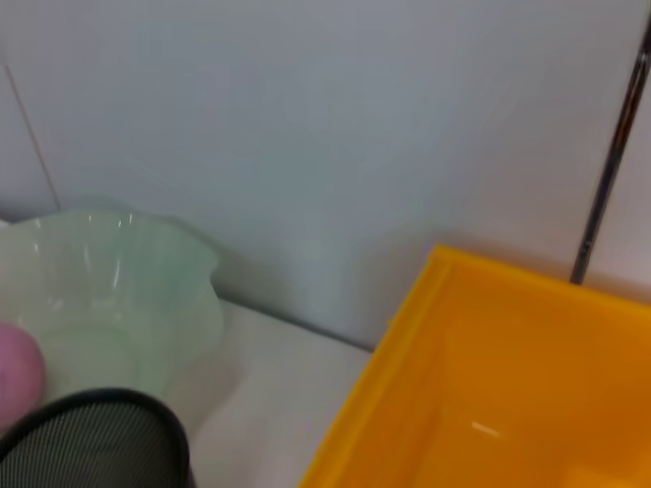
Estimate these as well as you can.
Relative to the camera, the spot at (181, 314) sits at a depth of 0.407 metres.
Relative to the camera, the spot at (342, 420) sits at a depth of 0.236 metres.
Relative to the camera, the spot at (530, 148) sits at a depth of 0.281 metres.
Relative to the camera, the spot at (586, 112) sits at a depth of 0.260 metres.
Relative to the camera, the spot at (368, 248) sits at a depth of 0.360 metres.
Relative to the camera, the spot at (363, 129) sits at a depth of 0.315 metres.
